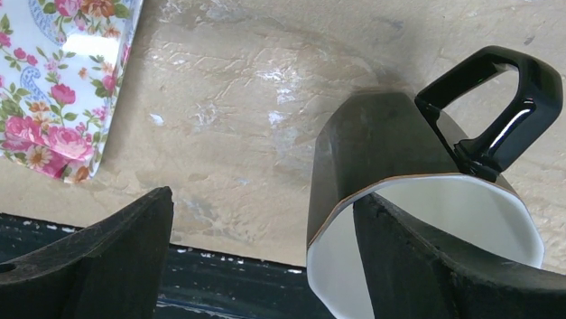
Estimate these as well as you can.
Q1. Would at least one of these be false in the camera view: 'the mug at 394,152 is right of the gripper', 'the gripper is left of the mug at 394,152'?
A1. no

Q2. For someone behind the camera facing the same way, is the mug at 394,152 on their right-hand side?
A2. yes

